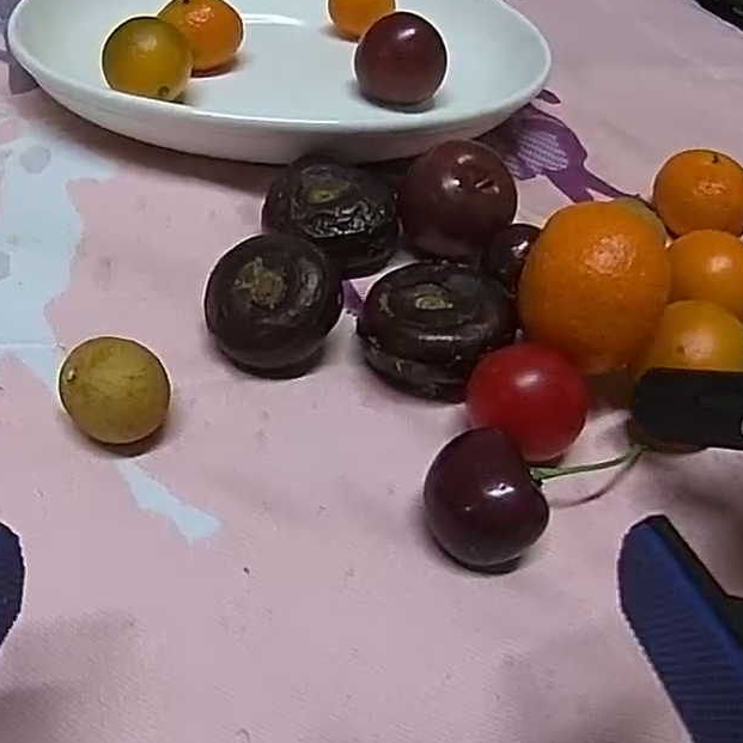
**The large orange at (591,293) vs the dark cherry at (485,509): which is smaller in real life?**
dark cherry

**In the photo, is the white round plate at (292,98) right or left of the large orange at (591,293)?**
left

**Left or right: which way does the dark cherry travel to reach the white round plate at (292,98) in this shot?**
left

**Regarding the picture, is the white round plate at (292,98) down or up from the large orange at (591,293)?**
up

**To bring the large orange at (591,293) over to the dark cherry, does the robot need to move it down or up in the image?**
down

**Does the large orange at (591,293) lie closer to the camera than the white round plate at (292,98), or farther from it?**
closer

**If the robot picked up the dark cherry and carried it to the white round plate at (292,98), would that object end up farther from the camera or closer to it than where it started?**
farther

